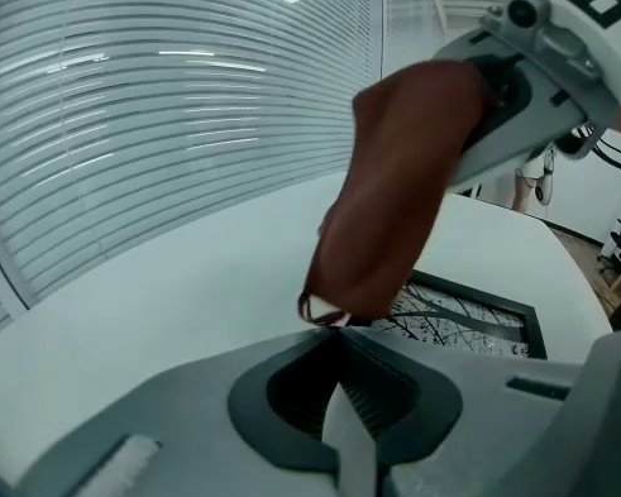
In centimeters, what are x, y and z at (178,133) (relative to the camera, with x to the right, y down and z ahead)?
(-22.5, -18.5, 26.2)

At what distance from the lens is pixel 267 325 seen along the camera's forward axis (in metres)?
0.145

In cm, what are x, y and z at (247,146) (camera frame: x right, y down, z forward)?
(-13.5, -20.8, 36.1)

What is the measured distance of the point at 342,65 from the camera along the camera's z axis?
43.3cm

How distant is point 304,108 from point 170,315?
1.646 feet

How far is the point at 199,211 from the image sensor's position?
1.115 feet

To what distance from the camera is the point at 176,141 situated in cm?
26.5

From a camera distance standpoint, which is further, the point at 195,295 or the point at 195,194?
the point at 195,194

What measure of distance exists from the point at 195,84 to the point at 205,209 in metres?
0.225

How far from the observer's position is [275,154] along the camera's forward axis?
41.5 centimetres

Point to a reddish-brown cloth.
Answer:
[391,194]

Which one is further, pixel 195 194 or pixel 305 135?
pixel 305 135

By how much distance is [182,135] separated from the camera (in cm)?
26.9

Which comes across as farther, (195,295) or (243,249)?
(243,249)

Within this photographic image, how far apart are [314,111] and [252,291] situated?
1.603 feet

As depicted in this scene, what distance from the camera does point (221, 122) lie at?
30.5 cm

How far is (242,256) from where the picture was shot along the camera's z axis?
0.221 metres

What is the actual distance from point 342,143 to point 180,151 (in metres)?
0.471
